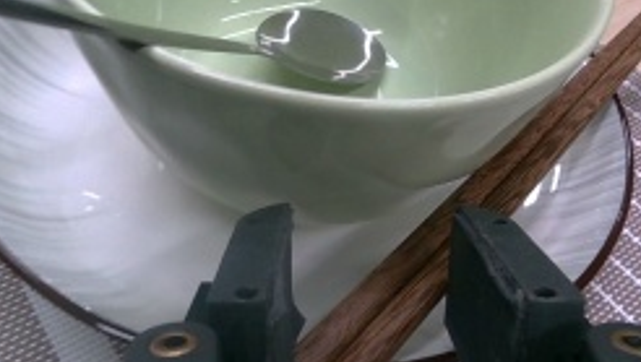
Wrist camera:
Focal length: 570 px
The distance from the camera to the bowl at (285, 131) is 9cm.
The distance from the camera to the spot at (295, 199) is 11cm.
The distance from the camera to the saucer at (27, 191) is 14cm.
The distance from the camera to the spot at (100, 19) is 8cm.
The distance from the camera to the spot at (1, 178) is 13cm.
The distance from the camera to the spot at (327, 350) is 9cm.
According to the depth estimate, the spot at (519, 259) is 8cm from the camera.
